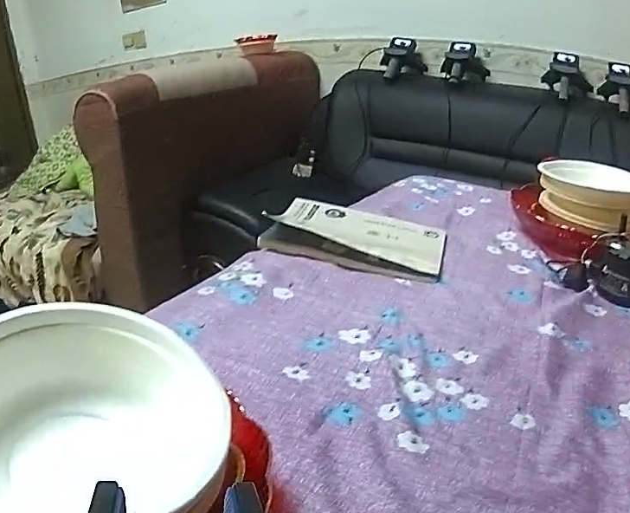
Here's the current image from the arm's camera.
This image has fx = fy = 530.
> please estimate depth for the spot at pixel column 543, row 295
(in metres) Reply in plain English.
Maybe 0.51 meters.
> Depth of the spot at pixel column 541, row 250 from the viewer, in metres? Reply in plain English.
0.61 meters or so.
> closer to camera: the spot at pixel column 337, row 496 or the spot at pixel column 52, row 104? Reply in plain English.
That would be the spot at pixel column 337, row 496.
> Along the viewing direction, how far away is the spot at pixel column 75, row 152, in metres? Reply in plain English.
Its depth is about 2.41 meters.
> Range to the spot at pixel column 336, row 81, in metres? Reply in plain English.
Approximately 2.05 meters.
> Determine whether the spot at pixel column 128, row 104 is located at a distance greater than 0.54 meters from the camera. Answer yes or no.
yes
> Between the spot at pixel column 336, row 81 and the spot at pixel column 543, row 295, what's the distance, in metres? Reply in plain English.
1.70 meters or so.
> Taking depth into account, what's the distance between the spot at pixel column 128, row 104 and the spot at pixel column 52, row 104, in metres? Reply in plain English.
About 2.10 meters.
